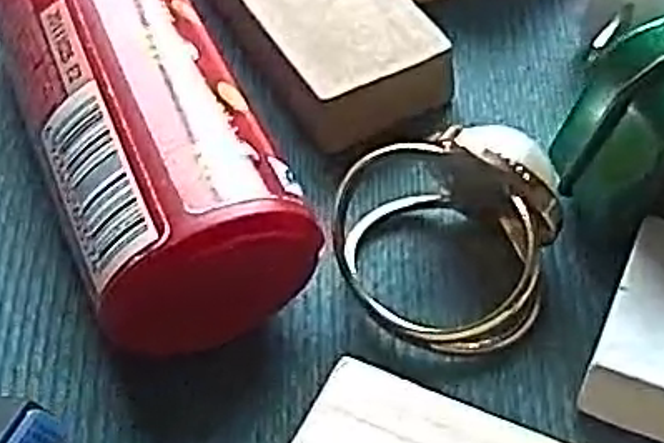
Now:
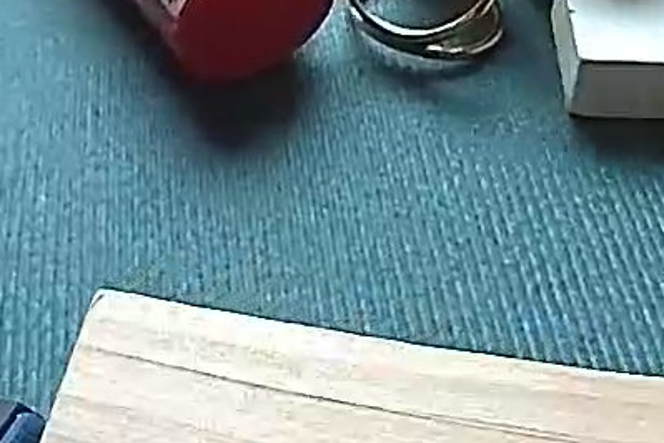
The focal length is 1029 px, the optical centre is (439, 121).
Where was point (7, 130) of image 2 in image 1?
out of view
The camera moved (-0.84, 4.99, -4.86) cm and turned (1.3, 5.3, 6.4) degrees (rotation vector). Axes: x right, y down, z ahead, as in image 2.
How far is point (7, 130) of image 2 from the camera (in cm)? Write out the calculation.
Same point in image 1: out of view, so can't triangulate
Estimated depth ≈ 18.1 cm
